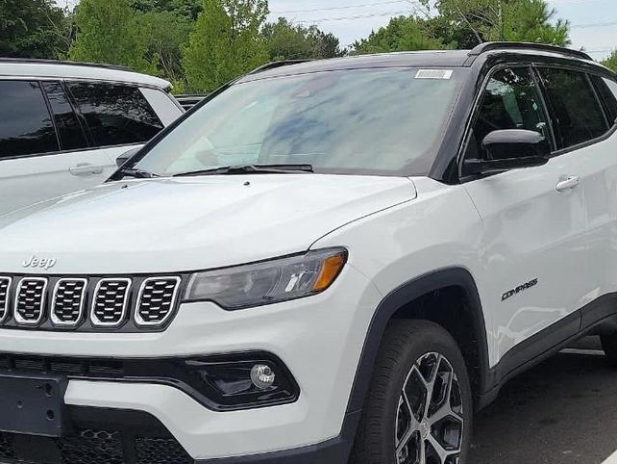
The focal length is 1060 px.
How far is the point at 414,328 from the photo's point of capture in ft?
12.0

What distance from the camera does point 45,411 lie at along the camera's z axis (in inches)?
128

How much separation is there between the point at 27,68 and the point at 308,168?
3.08 m

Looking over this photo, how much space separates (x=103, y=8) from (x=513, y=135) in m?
27.6

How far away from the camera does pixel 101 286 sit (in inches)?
127

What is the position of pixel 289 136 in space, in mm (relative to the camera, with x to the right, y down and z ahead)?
(-80, -409, 4534)

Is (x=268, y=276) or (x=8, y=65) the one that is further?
(x=8, y=65)

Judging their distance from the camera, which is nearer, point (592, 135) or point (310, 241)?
point (310, 241)

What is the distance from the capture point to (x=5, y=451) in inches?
136

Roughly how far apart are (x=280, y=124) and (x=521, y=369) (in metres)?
1.49

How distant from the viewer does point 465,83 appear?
452 centimetres

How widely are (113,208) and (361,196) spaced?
904mm

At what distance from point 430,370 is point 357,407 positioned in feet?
1.69

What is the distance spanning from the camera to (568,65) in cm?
568

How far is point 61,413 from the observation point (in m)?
3.21

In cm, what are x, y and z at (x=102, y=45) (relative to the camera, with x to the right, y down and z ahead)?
(-593, -535, 3063)

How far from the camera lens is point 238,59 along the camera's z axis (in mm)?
28948

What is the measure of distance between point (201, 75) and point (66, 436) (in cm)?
2628

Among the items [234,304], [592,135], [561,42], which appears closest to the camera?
[234,304]

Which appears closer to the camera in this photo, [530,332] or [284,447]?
[284,447]

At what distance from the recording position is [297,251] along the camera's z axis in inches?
129

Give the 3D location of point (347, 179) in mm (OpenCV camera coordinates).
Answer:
(147, -197, 3974)

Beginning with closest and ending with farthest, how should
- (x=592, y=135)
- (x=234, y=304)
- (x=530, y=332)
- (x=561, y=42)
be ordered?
1. (x=234, y=304)
2. (x=530, y=332)
3. (x=592, y=135)
4. (x=561, y=42)
